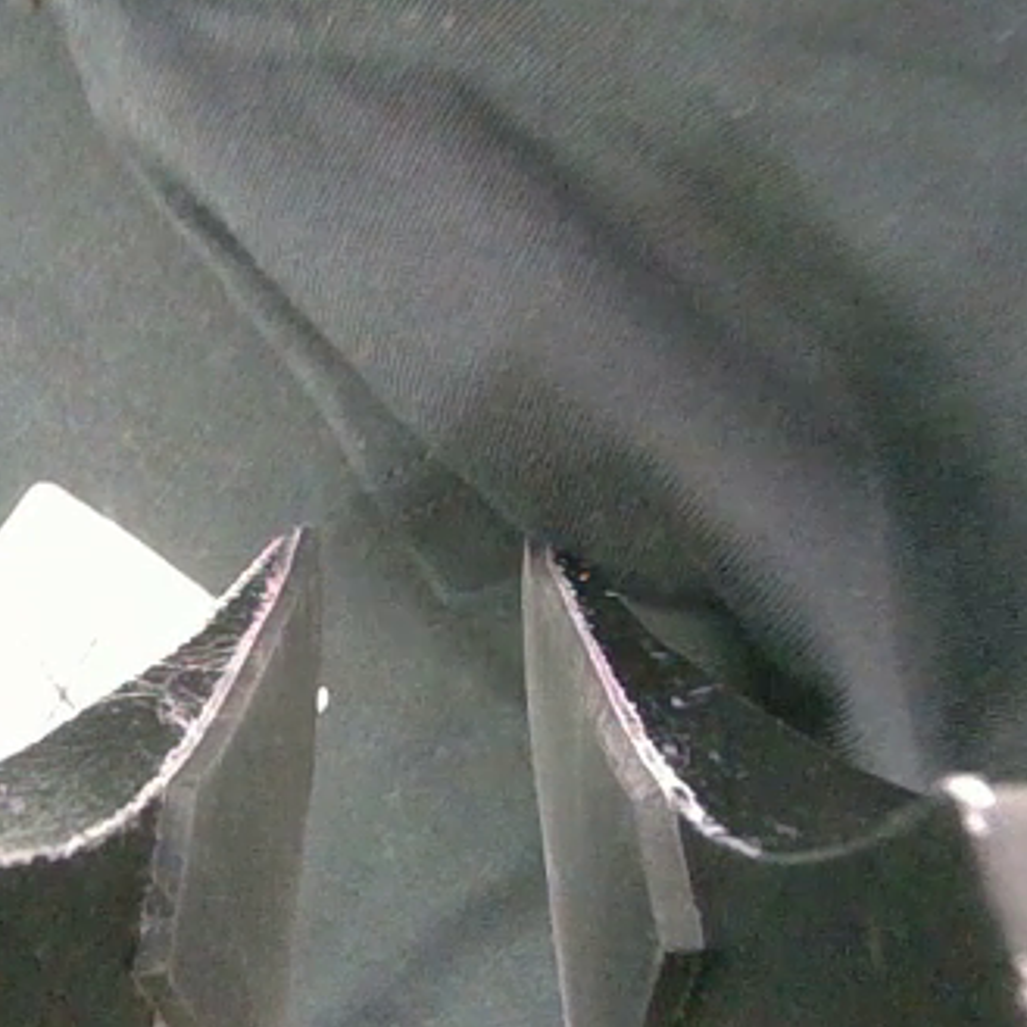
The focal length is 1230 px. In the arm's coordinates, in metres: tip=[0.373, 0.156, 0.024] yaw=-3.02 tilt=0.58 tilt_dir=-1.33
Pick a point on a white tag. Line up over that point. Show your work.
White tag: pixel (70, 607)
Spot straight below the gripper: (427, 528)
Error right in the picture ≈ -0.051 m
Error up in the picture ≈ -0.014 m
Picture right, in the arm's axes = (cos(yaw), sin(yaw)) = (cos(-3.02), sin(-3.02)) = (-0.993, -0.121)
Picture up, in the arm's axes = (-sin(yaw), cos(yaw)) = (0.121, -0.993)
Move = error right × picture right + error up × picture up = -0.051 × (-0.993, -0.121) + (-0.014) × (0.121, -0.993) = (0.049, 0.020) m
Goal = tip + move = (0.373, 0.156) + (0.049, 0.020) = (0.422, 0.176) m
Distance to move = √(0.049² + 0.020²) = 0.053 m
Lined up before the move (within 0.02 m)? 0.053 ≥ 0.02, so no
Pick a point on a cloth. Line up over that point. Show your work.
Cloth: pixel (791, 132)
Spot straight below the gripper: (427, 528)
Error right in the picture ≈ 0.042 m
Error up in the picture ≈ 0.051 m
Picture right, in the arm's axes = (cos(yaw), sin(yaw)) = (cos(-3.02), sin(-3.02)) = (-0.993, -0.121)
Picture up, in the arm's axes = (-sin(yaw), cos(yaw)) = (0.121, -0.993)
Move = error right × picture right + error up × picture up = 0.042 × (-0.993, -0.121) + 0.051 × (0.121, -0.993) = (-0.036, -0.056) m
Goal = tip + move = (0.373, 0.156) + (-0.036, -0.056) = (0.337, 0.100) m
Distance to move = √((-0.036)² + (-0.056)²) = 0.067 m
Lined up before the move (within 0.02 m)? 0.067 ≥ 0.02, so no
